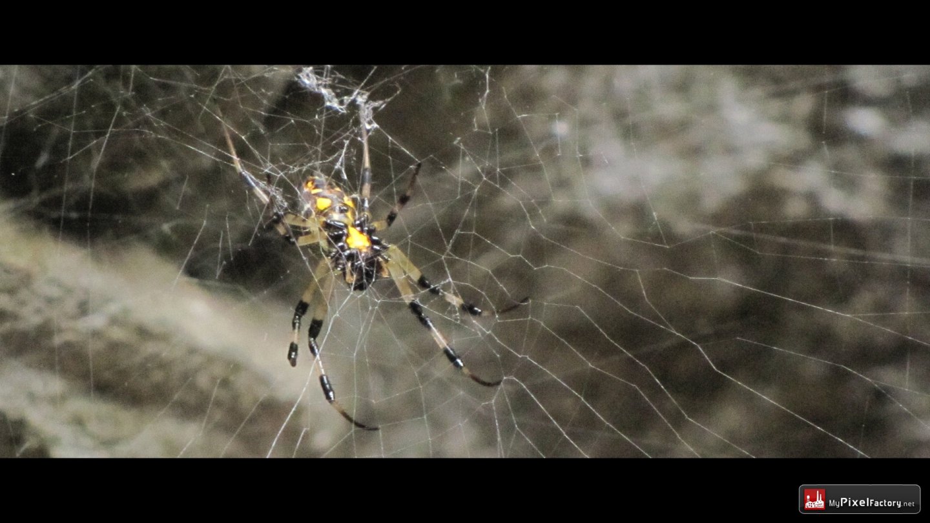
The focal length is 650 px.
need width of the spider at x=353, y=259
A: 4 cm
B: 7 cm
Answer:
A
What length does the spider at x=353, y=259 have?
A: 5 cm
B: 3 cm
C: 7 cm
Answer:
C
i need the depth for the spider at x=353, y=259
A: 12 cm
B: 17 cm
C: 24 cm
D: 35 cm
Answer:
A
